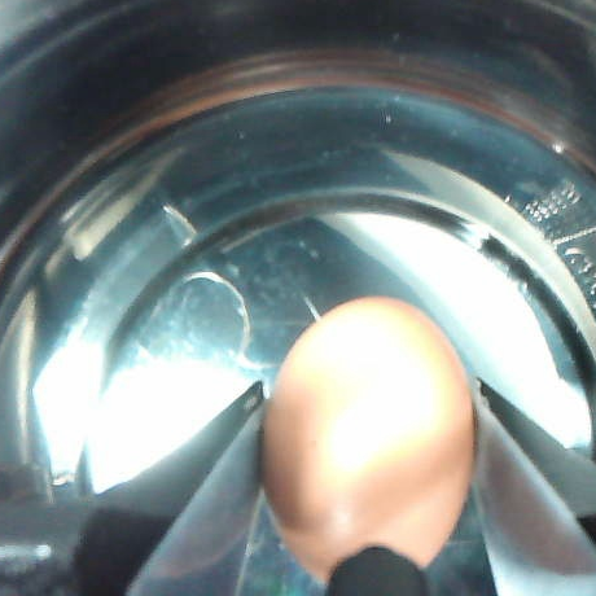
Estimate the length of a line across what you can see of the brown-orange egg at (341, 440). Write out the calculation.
Real span: about 4.4 cm
Edges: (262, 455), (474, 417)
Apparent span = sqrt((474 - 262)^2 + (455 - 417)^2) = 215 px
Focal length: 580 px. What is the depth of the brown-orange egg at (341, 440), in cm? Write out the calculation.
Distance = focal length * real span / apparent span = 580 * 4.4 / 215 = 11.9 cm
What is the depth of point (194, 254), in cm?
17.9
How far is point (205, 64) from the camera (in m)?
0.133
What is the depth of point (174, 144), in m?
0.153
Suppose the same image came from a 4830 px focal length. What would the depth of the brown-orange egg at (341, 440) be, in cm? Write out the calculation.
Distance = focal length * real span / apparent span = 4830 * 4.4 / 215 = 98.8 cm
